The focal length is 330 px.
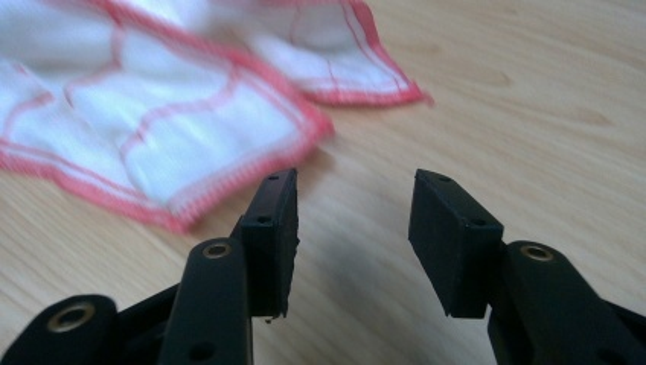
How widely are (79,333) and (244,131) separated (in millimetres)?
112

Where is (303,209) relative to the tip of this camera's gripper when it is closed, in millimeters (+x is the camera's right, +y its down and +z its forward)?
(-17, 5, 26)

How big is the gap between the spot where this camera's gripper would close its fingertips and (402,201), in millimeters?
38

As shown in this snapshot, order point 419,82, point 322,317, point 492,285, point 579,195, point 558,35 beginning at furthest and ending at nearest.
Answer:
point 558,35, point 419,82, point 579,195, point 322,317, point 492,285

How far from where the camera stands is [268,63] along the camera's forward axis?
0.170 meters

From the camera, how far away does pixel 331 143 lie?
15.5cm

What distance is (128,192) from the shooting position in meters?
0.139

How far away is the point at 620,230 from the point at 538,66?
0.098 m

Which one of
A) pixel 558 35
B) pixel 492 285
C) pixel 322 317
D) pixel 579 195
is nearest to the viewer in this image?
pixel 492 285

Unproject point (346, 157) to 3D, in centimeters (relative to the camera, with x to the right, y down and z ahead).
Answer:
(1.1, -1.1, 15.2)

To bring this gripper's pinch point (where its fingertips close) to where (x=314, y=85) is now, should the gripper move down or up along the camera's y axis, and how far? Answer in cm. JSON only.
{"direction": "up", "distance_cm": 5.4}

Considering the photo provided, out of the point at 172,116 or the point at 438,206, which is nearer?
the point at 438,206

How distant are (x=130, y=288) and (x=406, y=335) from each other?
0.101 m

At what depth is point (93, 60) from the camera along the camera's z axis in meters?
0.165

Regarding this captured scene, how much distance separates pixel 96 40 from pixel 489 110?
200 millimetres

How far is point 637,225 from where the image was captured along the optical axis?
13.5cm

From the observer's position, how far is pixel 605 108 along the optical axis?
167 mm

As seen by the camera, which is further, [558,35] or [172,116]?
[558,35]

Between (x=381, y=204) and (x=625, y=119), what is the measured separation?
0.443 feet

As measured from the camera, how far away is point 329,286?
122 mm

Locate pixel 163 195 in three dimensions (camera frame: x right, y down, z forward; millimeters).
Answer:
(-64, 5, 133)

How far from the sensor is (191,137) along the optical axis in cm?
14.8

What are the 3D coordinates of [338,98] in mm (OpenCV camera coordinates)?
(8, -41, 163)

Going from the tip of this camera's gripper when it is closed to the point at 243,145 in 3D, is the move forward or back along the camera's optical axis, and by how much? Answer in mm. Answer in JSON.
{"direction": "forward", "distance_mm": 36}

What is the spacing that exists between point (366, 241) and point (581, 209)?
93 millimetres

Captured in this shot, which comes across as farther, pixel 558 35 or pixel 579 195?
pixel 558 35

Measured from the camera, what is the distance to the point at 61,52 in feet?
0.534
